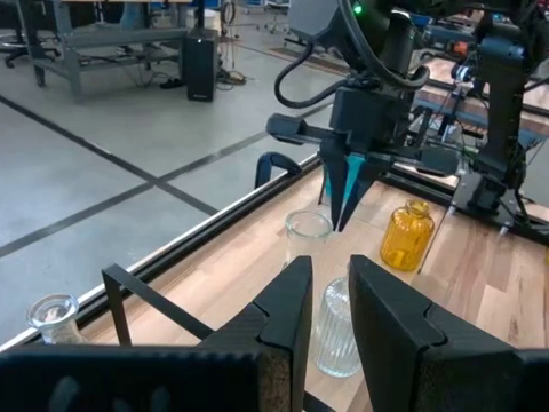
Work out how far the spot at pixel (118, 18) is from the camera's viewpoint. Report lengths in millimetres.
3659 millimetres
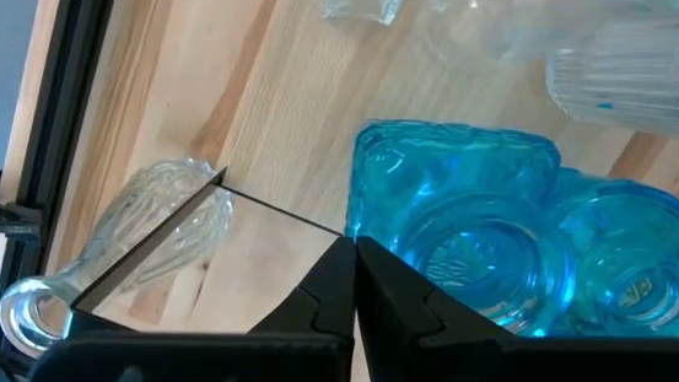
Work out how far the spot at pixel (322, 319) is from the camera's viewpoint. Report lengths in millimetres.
63 millimetres
